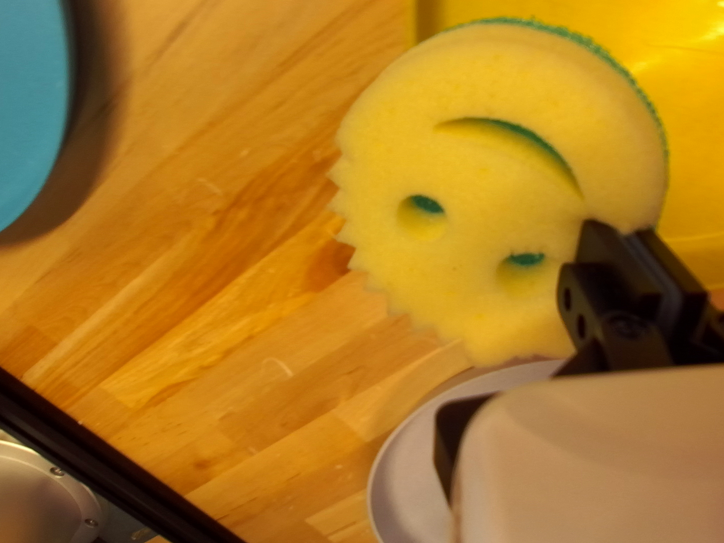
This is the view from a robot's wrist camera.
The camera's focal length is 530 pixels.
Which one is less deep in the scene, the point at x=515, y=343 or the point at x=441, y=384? The point at x=515, y=343.
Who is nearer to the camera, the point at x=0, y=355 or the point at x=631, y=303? The point at x=631, y=303.
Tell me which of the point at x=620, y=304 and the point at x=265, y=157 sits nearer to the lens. The point at x=620, y=304.
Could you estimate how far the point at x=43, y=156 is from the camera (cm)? 26.7 cm.
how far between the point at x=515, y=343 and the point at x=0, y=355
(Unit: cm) 33.9 cm.
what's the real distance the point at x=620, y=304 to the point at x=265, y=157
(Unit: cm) 19.3 cm.
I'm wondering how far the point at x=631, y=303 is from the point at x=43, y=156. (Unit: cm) 26.9 cm.
